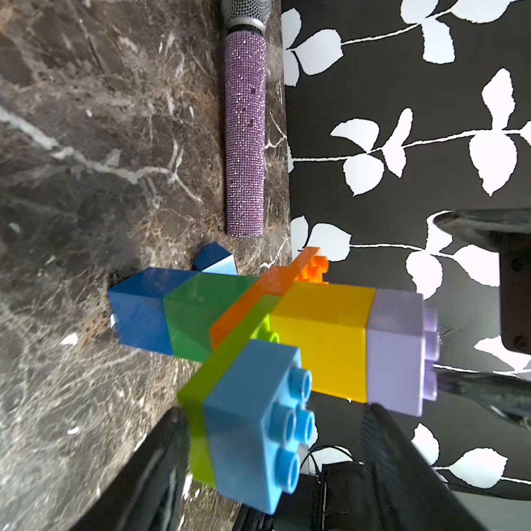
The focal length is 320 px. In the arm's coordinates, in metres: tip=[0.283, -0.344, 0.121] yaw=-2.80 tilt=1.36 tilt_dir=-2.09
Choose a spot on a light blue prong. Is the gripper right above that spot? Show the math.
Light blue prong: pixel (284, 426)
Where the gripper would land: (4, 394)
Error right in the image ~ -0.008 m (measured in the arm's xy plane; from this camera angle, the point appears right of the landing spot)
Error up in the image ~ 0.001 m
Image right, in the arm's axes = (cos(yaw), sin(yaw)) = (cos(-2.80), sin(-2.80)) = (-0.942, -0.335)
Image up, in the arm's axes = (-sin(yaw), cos(yaw)) = (0.335, -0.942)
Move = error right * image right + error up * image up = -0.008 * (-0.942, -0.335) + 0.001 * (0.335, -0.942) = (0.008, 0.002) m
Target = tip + move = (0.283, -0.344) + (0.008, 0.002) = (0.291, -0.342) m
Distance to move = sqrt(0.008**2 + 0.002**2) = 0.008 m
Lined up (within 0.02 m)? 0.008 < 0.02, so yes
